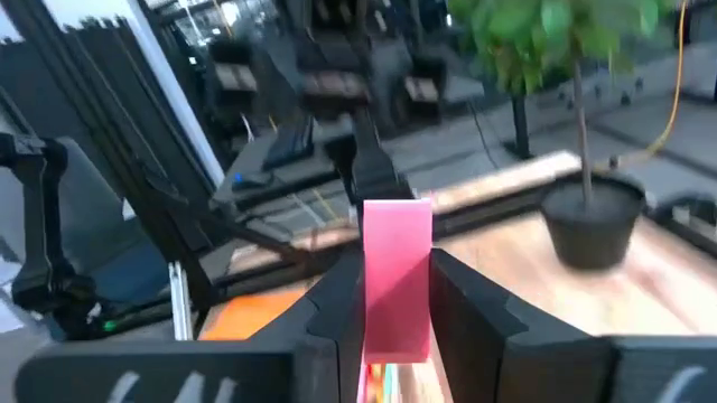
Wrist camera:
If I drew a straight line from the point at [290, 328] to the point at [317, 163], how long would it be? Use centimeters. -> About 97.9 cm apart.
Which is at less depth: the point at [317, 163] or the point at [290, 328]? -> The point at [290, 328] is nearer the lens.
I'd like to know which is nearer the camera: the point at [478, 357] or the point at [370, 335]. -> Should be the point at [478, 357].
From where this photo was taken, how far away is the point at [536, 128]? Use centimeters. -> Looks like 316.2 cm.
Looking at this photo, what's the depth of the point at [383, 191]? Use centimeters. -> Somewhere near 57.1 cm.
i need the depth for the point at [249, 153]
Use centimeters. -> 128.7 cm or so.
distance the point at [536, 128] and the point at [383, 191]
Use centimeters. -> It comes to 303.6 cm.
